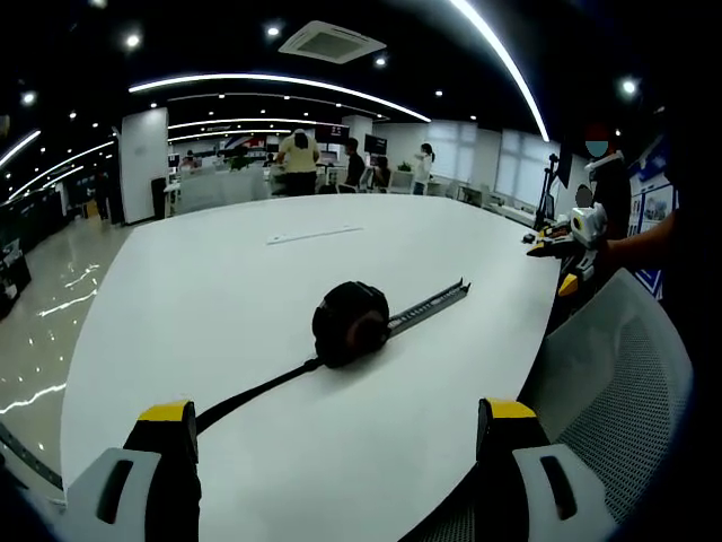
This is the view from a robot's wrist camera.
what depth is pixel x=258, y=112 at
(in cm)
519.6cm
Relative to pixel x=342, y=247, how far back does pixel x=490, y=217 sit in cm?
66.3cm
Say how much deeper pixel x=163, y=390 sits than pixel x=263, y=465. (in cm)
3.8cm
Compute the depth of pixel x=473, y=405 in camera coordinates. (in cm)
21.3cm
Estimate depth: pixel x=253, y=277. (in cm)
41.2cm
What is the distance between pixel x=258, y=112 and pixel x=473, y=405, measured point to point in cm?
767.3cm
